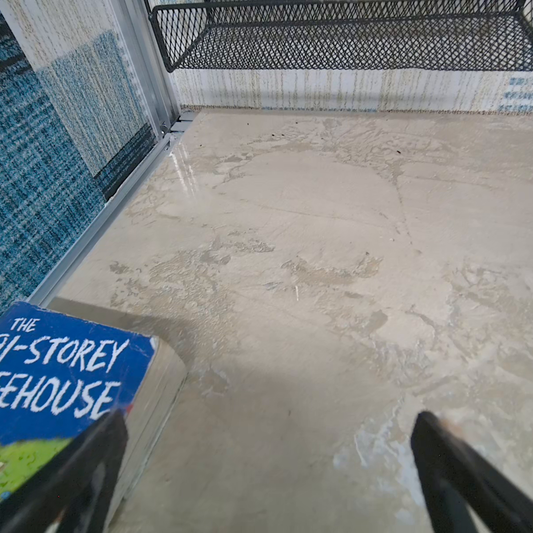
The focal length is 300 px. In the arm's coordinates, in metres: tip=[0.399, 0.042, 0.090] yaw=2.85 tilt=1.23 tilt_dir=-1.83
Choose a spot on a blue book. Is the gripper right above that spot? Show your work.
Blue book: at (53, 369)
Spot straight below the gripper: (277, 479)
Offset right in the image ~ -0.120 m
Offset up in the image ~ 0.045 m
Image right, in the arm's axes = (cos(yaw), sin(yaw)) = (cos(2.85), sin(2.85)) = (-0.958, 0.287)
Image up, in the arm's axes = (-sin(yaw), cos(yaw)) = (-0.287, -0.958)
Move = offset right * image right + offset up * image up = -0.120 * (-0.958, 0.287) + 0.045 * (-0.287, -0.958) = (0.102, -0.078) m
Goal = tip + move = (0.399, 0.042) + (0.102, -0.078) = (0.501, -0.036) m
Distance to move = sqrt(0.102**2 + (-0.078)**2) = 0.128 m
Lined up (within 0.02 m)? 0.128 >= 0.02, so no
